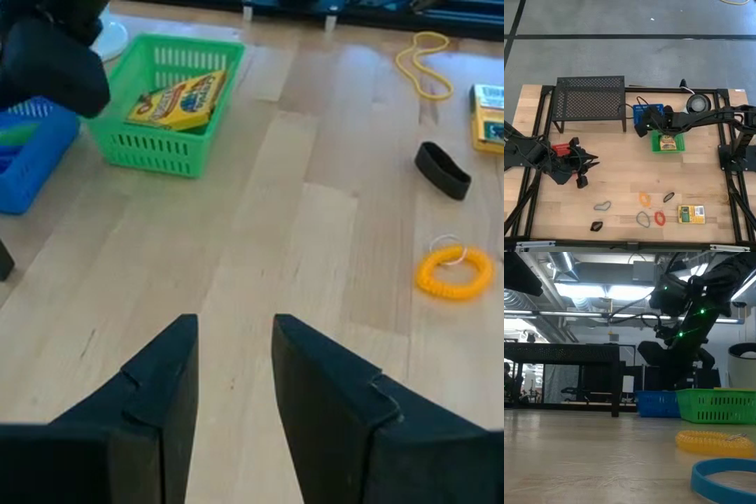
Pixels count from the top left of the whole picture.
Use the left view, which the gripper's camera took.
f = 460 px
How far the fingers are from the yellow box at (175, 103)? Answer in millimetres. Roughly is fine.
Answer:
353mm
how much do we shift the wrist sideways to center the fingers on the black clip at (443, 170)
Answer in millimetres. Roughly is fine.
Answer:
203mm to the right
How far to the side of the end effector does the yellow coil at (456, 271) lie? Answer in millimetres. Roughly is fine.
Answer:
186mm to the right
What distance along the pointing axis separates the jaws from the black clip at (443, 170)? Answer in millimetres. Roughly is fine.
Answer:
290mm
